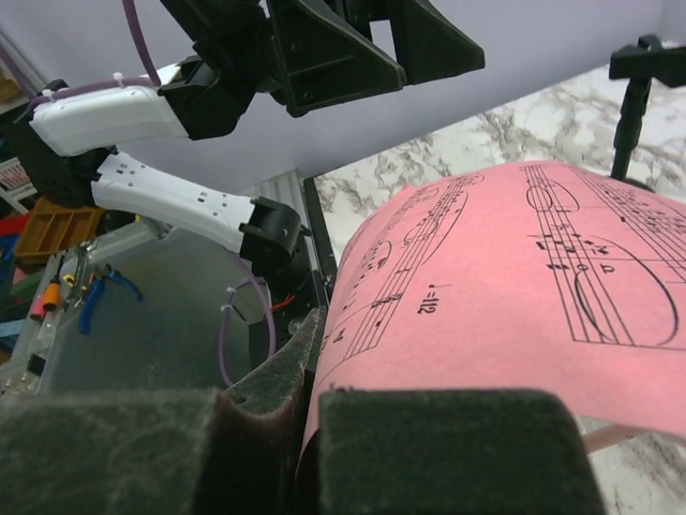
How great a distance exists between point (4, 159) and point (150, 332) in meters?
2.033

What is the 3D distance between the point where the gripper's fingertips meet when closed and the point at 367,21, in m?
0.259

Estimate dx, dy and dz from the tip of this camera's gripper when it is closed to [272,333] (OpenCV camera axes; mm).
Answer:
(-98, 82, 442)

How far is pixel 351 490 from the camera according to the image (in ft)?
0.095

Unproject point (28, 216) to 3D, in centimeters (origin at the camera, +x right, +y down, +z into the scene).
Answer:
(-159.8, -22.3, 208.6)

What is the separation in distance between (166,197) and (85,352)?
0.364 metres

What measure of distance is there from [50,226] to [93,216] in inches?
7.57

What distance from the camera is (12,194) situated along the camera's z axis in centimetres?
213.7

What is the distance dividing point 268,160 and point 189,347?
15.43 inches

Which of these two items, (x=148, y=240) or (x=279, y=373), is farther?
(x=148, y=240)

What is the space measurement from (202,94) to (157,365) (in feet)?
1.418

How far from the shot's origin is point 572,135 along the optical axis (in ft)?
2.239

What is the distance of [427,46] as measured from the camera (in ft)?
0.992

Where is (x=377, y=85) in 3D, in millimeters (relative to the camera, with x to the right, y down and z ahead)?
(18, -102, 243)

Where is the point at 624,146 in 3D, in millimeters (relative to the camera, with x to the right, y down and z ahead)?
(323, -132, 482)

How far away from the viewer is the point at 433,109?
81.5 cm

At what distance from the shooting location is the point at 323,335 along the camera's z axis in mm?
115

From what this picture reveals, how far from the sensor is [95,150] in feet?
1.656

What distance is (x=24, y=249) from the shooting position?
1.875 m

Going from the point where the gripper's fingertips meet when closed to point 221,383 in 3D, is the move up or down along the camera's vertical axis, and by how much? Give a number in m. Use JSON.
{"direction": "down", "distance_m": 0.150}

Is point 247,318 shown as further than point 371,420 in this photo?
Yes

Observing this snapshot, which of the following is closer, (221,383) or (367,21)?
(367,21)

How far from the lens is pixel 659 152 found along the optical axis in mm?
608

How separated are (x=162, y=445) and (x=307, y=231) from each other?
26.20 inches

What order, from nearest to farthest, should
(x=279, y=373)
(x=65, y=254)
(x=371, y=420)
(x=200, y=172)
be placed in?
(x=371, y=420)
(x=279, y=373)
(x=200, y=172)
(x=65, y=254)

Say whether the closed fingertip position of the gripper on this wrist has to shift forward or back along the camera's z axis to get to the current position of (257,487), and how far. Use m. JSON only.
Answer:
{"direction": "back", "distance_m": 0.100}

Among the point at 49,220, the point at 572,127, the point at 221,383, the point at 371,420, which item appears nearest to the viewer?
the point at 371,420
